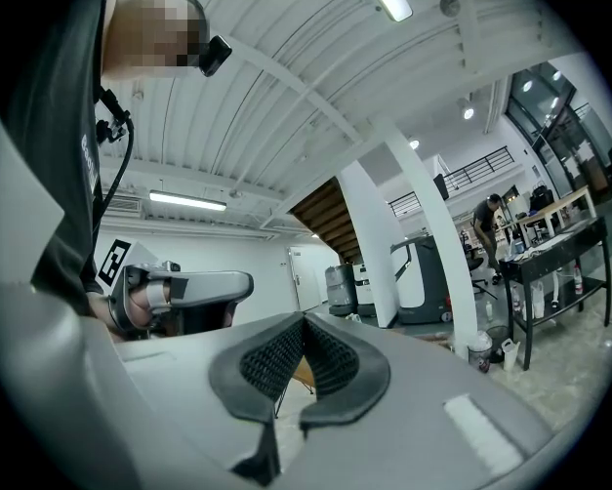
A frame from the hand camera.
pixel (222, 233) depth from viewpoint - 299.2 centimetres
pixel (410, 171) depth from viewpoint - 118.3 centimetres
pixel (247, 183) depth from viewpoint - 220.7 centimetres
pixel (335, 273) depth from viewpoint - 309.4 centimetres
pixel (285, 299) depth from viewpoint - 391.4 centimetres
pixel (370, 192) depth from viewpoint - 287.5 centimetres
